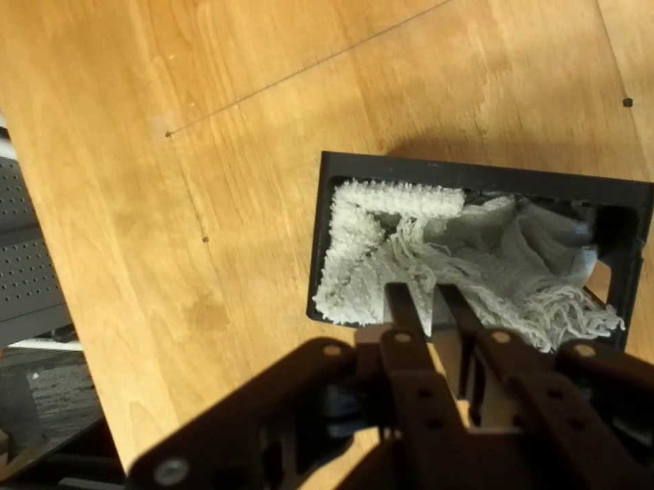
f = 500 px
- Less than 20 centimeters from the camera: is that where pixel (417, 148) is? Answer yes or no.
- No
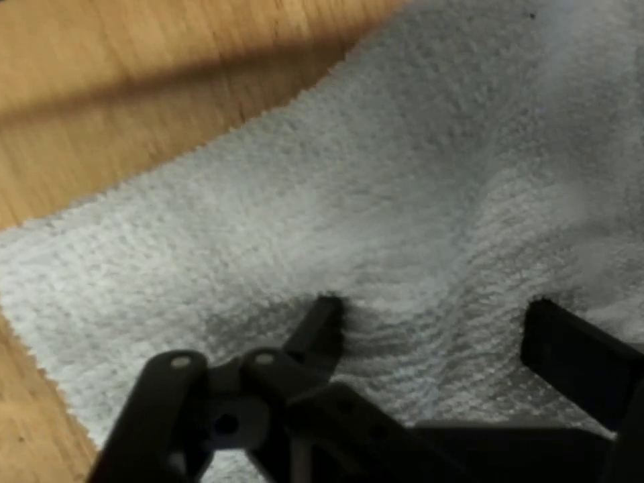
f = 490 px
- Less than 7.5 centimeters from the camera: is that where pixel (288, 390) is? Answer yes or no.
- No
